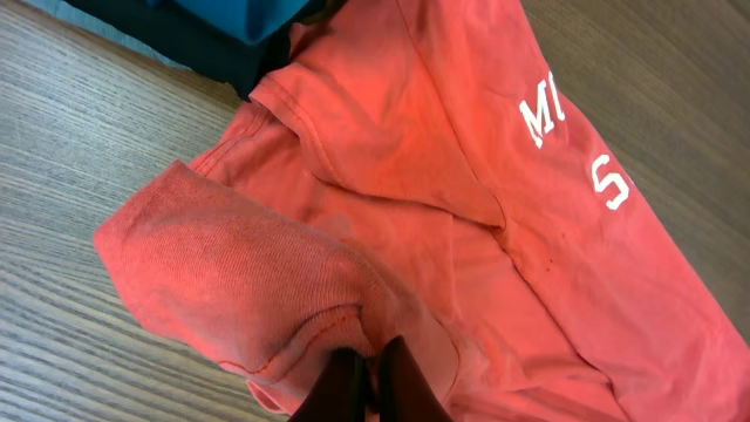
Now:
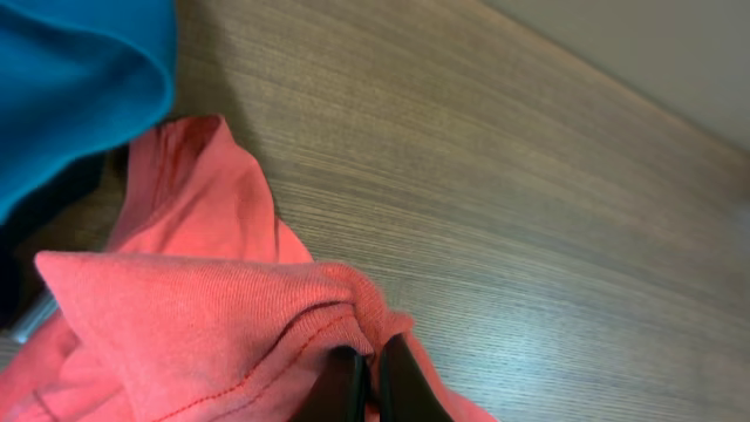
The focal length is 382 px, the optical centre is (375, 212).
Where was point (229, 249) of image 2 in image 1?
[407, 76]
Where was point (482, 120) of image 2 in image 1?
[612, 34]
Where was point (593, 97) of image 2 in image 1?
[725, 39]
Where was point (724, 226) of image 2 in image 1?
out of view
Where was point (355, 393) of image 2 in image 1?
on the gripper
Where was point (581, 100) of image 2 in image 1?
[712, 38]
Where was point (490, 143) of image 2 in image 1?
[613, 56]
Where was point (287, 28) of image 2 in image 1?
out of view
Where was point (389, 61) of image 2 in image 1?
out of view
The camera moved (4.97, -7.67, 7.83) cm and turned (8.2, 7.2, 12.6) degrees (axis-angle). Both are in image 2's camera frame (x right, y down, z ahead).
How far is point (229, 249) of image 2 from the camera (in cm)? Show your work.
Match in image 1: (407, 76)
Lens distortion: small
With the camera's turn undone = (407, 76) rotated by (-8.2, -7.2, -12.6) degrees = (335, 136)
Shift in y = 136 − 249 = -113 px
Pixels from centre = 136 − 212 = -76 px
Depth = (focal length × move down − pixels from centre × move ahead) / shift = (382 × (-7.67) − (-76) × 7.83) / (-113) = (-2929.94 − (-595.08)) / (-113) = -2334.86 / (-113) = 20.7 cm
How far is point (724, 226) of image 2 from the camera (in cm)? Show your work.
Match in image 1: out of view, so can't triangulate
Depth by eye ≈ 45.9 cm
